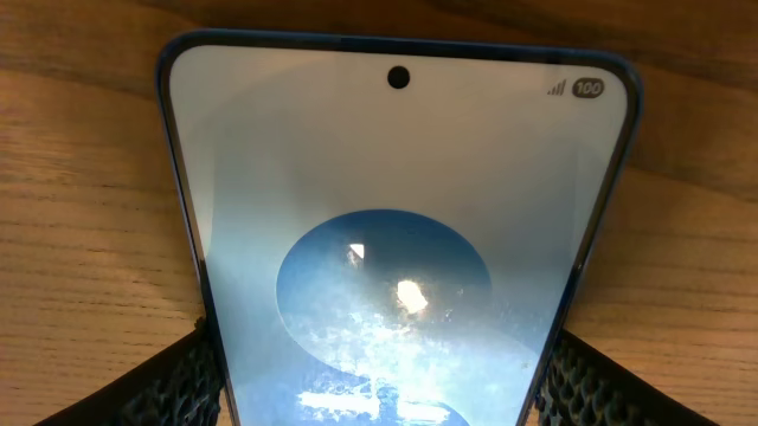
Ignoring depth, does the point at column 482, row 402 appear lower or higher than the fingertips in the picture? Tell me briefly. The point at column 482, row 402 is lower in the picture.
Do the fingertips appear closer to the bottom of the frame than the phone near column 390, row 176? Yes.
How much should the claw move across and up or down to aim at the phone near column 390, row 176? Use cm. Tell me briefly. 0.2cm right and 4.8cm up in the gripper's own frame.
